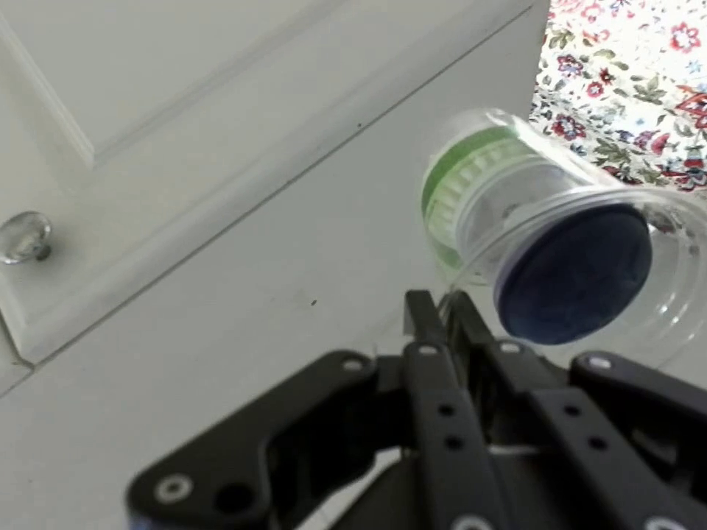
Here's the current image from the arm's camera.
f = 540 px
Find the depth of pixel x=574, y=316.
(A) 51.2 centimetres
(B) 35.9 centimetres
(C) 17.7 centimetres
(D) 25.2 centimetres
C
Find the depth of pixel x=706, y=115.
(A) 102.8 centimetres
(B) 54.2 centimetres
B
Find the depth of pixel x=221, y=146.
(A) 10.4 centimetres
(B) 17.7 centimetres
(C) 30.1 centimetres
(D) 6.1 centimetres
C
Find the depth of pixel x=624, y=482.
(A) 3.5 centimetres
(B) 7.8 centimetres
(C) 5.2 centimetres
B
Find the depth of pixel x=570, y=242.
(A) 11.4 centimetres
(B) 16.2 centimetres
B
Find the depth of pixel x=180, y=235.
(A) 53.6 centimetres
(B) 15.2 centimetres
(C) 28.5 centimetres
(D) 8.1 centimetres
C
